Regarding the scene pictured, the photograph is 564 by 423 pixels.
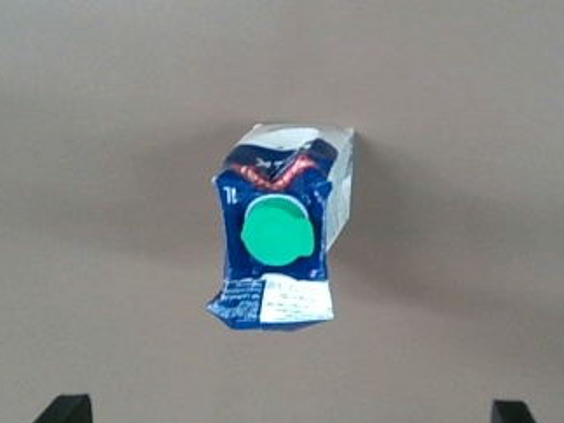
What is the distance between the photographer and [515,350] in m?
0.518

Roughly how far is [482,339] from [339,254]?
0.130 m

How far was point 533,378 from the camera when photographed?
1.710 feet

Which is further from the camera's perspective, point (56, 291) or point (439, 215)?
point (56, 291)

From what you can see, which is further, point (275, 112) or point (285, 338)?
point (285, 338)

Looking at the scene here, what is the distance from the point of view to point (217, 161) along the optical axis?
51.7 cm

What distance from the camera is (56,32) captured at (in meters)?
0.511

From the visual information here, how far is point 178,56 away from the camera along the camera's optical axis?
1.645 ft

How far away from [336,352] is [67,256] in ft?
0.743

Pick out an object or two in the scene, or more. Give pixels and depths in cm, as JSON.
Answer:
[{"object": "milk", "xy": [278, 229], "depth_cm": 31.8}]

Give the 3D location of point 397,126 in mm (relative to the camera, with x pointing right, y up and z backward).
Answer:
(85, 62, -490)

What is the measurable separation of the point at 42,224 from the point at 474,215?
0.336 metres

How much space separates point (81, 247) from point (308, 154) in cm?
26.6

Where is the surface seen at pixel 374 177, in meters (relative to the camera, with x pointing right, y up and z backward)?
(0.070, 0.026, -0.502)

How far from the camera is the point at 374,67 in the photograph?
48.2 cm

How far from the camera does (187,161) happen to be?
52.1 centimetres

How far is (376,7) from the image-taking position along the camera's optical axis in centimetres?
47.1
